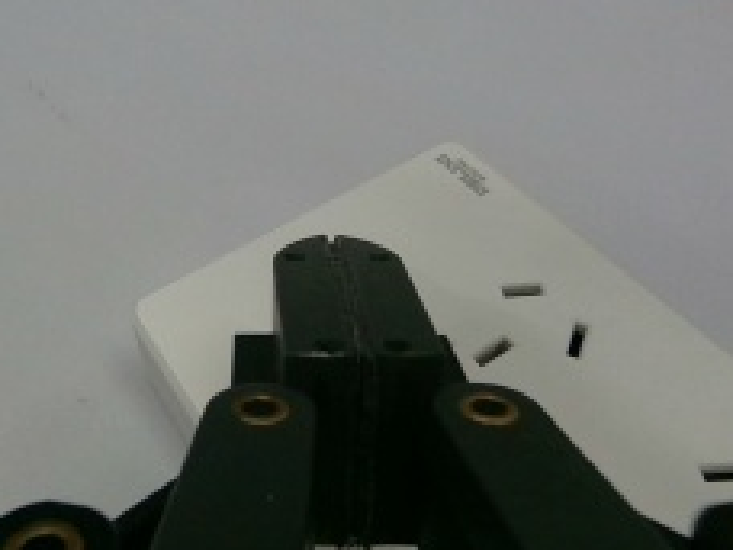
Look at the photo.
Operator: What's the camera's distance to the white power strip @ (618, 397)? In centimetres, please.
Robot: The z-distance from the camera to the white power strip @ (618, 397) is 12.7 cm.
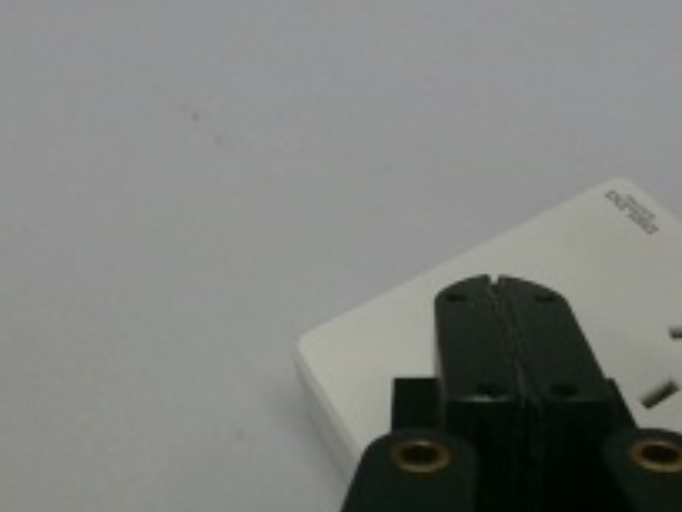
Operator: What's the camera's distance to point (45, 95)? In centimetres, please.
Robot: The z-distance from the camera to point (45, 95) is 25.0 cm.
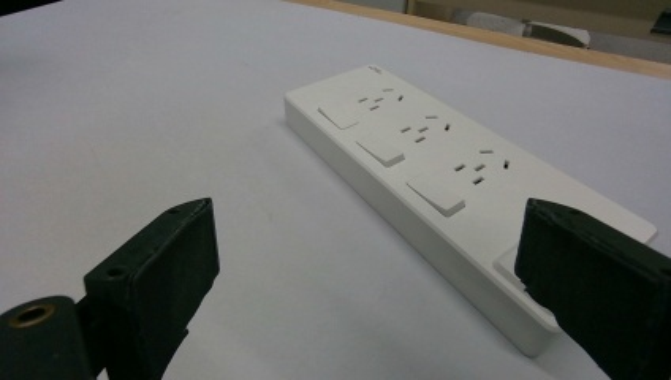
Operator: What's the camera's distance to the power strip @ (428, 167)? In centimetres, please.
Robot: The z-distance from the camera to the power strip @ (428, 167) is 19.1 cm.
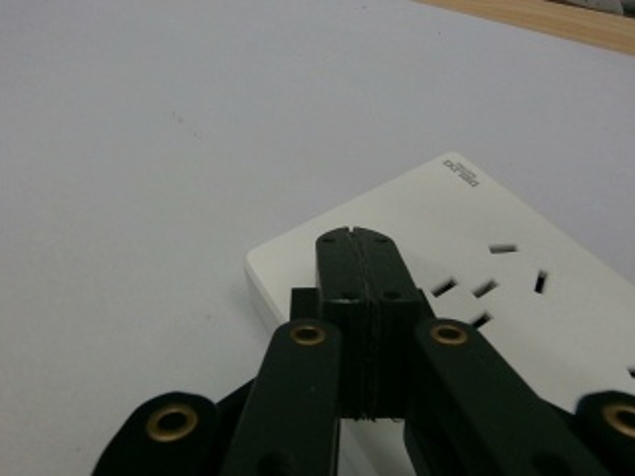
Operator: What's the camera's distance to point (131, 397)? In centimetres, please.
Robot: The z-distance from the camera to point (131, 397) is 12.6 cm.
